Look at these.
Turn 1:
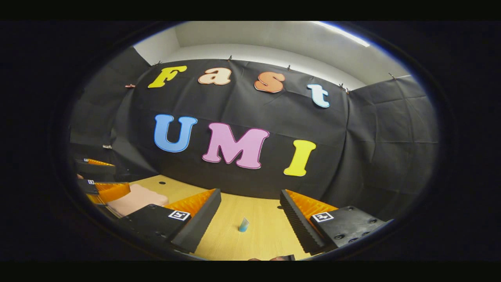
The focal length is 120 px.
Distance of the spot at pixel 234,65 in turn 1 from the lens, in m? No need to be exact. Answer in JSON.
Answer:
{"answer_m": 0.65}
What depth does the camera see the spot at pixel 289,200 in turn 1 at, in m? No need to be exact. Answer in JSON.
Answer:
{"answer_m": 0.11}
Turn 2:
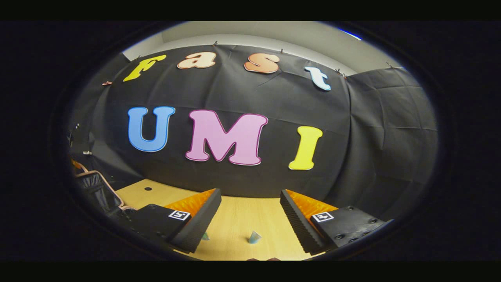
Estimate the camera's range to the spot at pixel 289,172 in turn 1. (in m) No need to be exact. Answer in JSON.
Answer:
{"answer_m": 0.75}
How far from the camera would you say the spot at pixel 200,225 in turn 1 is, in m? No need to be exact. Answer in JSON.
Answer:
{"answer_m": 0.07}
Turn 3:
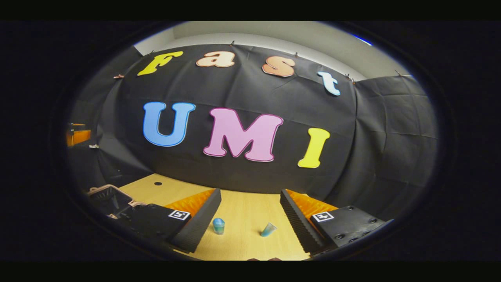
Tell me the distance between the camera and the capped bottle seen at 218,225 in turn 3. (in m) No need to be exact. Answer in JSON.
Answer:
{"answer_m": 0.30}
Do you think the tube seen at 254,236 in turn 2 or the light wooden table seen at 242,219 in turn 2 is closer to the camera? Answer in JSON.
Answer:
{"answer": "tube"}
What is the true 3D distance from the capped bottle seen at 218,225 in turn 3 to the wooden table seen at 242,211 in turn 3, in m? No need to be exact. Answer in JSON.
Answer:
{"answer_m": 0.26}
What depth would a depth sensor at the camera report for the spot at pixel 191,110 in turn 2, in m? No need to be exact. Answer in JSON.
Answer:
{"answer_m": 0.49}
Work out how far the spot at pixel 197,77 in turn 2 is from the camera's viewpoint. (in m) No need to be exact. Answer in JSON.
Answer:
{"answer_m": 0.45}
